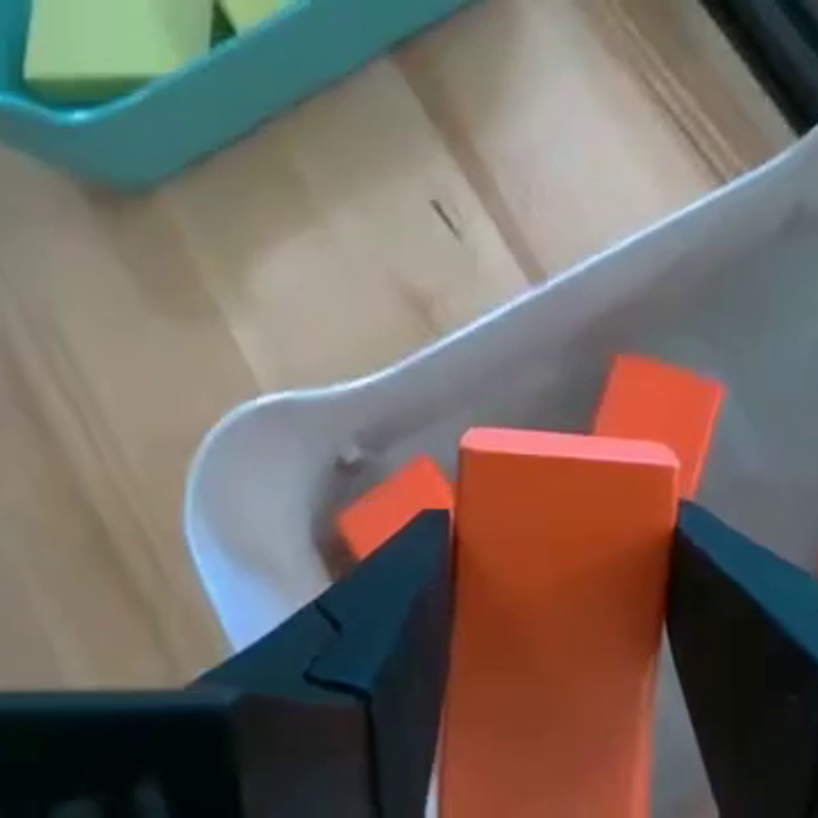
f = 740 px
Do the jaws appear to the right of the yellow-green block seen at (103, 44)?
1) Yes
2) No
Answer: 1) Yes
Is the smooth orange-red rectangular bar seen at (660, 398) to the left or right of the yellow-green block seen at (103, 44) in the image?
1) right
2) left
Answer: 1) right
vertically in the picture, does the yellow-green block seen at (103, 44) go down or up to reach the smooth orange-red rectangular bar?
1) down
2) up
Answer: 1) down
